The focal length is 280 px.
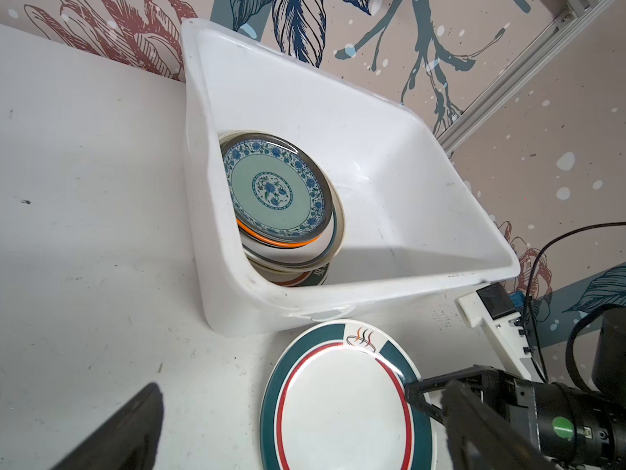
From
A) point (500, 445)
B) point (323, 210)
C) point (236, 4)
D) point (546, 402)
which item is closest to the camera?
point (500, 445)

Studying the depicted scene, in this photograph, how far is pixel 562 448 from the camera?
0.817ft

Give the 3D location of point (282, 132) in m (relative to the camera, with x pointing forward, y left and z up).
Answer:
(0.441, 0.048, 0.150)

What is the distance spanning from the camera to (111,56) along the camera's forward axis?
0.418m

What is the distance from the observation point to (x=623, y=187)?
0.537 meters

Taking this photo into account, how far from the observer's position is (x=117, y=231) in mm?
286

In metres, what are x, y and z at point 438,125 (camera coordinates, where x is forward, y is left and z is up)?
(0.779, -0.335, 0.274)

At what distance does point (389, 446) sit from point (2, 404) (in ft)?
1.115

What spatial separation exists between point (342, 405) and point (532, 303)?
56.1cm

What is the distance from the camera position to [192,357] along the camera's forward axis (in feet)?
0.857

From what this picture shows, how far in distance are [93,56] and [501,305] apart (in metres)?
0.597

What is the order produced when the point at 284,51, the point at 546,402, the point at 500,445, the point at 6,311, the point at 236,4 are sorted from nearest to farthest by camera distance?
the point at 500,445, the point at 6,311, the point at 546,402, the point at 236,4, the point at 284,51

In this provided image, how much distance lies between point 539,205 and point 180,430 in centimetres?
75.5

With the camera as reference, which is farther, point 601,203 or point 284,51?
point 601,203

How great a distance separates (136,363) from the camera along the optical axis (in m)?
0.237

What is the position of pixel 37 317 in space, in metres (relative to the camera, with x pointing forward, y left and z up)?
(0.218, 0.220, -0.062)

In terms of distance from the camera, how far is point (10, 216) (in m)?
0.242

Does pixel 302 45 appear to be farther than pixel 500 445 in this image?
Yes

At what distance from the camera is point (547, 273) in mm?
626

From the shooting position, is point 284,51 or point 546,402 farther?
point 284,51

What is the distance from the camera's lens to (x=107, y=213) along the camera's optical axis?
0.290 m

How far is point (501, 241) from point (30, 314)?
53.2cm

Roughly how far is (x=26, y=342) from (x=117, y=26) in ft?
1.344
